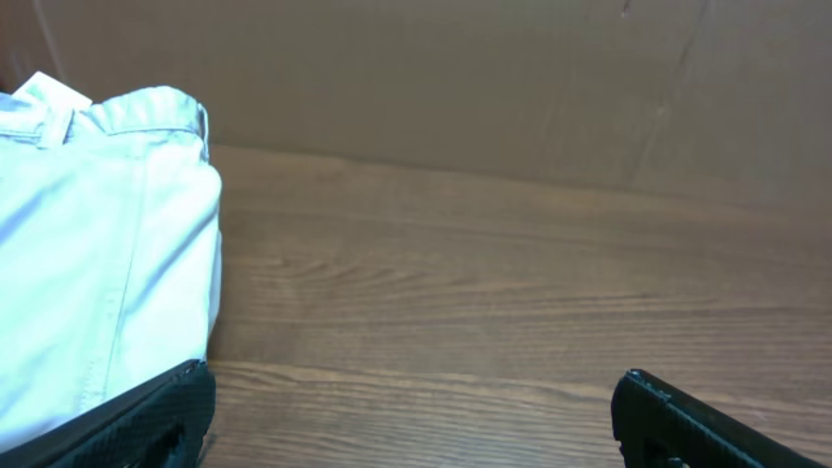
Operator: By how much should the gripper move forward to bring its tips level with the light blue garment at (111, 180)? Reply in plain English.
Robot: Counting only the direction the gripper points, the light blue garment at (111, 180) is ahead of the jaw tips by 0.166 metres.
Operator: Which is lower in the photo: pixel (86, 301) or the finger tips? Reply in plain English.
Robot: In the photo, the finger tips appear lower than pixel (86, 301).
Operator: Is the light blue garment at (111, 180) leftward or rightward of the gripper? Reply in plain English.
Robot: For alignment with the light blue garment at (111, 180), the direction of travel is left.
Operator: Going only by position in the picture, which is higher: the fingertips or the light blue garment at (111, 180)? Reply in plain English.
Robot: The light blue garment at (111, 180) is higher in the picture.
